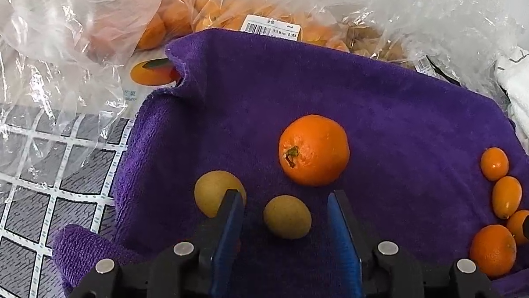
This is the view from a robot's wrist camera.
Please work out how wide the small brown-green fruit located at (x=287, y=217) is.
2.5 cm.

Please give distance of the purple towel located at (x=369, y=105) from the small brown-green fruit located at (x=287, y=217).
14.6 cm.

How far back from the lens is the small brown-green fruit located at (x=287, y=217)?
13.1 cm.

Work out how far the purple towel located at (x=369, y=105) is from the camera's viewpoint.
23.7 cm.

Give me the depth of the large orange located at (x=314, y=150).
14.5 cm.

